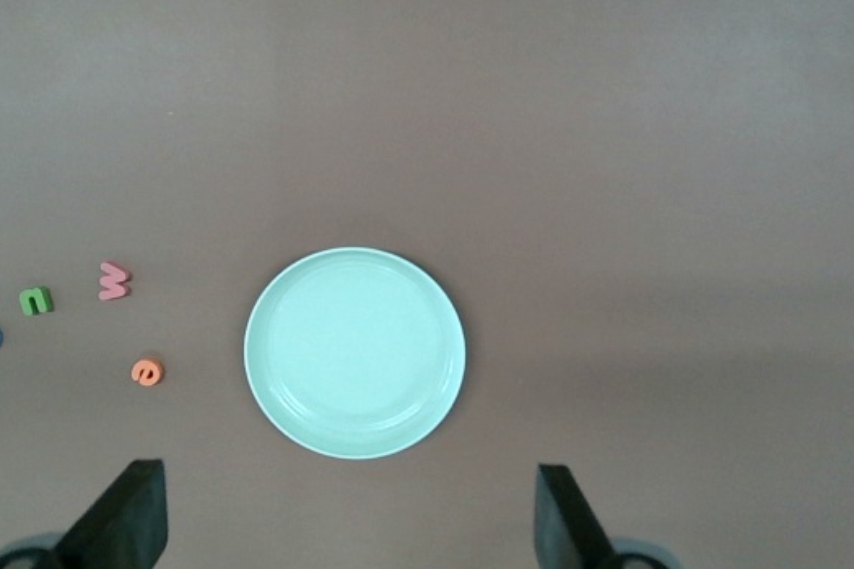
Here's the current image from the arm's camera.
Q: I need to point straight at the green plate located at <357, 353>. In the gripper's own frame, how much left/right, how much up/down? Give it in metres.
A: The gripper should go 0.023m to the left and 0.085m down.
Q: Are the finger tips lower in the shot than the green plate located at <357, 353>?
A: Yes.
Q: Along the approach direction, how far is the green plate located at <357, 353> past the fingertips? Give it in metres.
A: That'd be 0.413m.
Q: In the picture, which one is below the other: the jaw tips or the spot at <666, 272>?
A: In the picture, the jaw tips are below the spot at <666, 272>.
